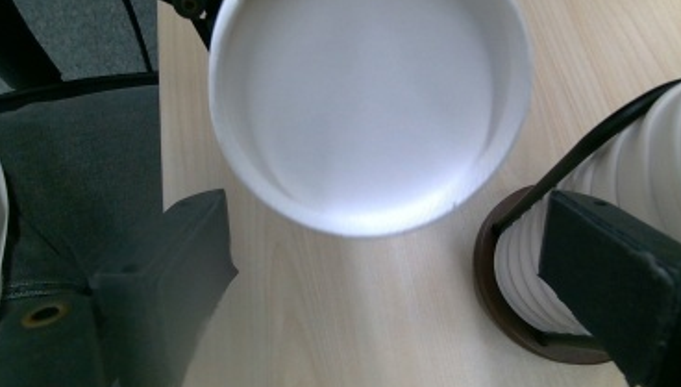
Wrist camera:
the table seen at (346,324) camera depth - 242 mm
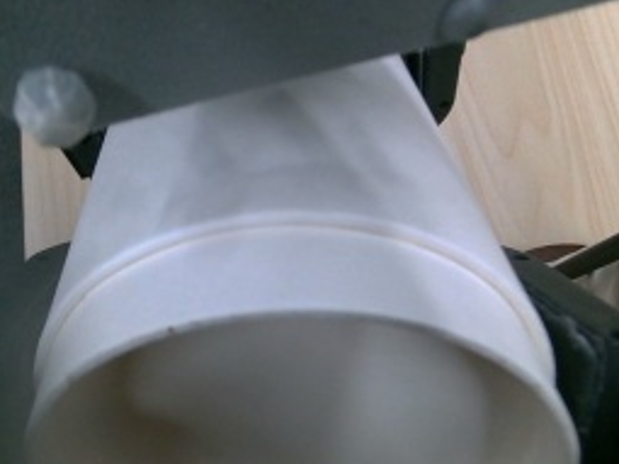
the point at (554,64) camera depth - 286 mm
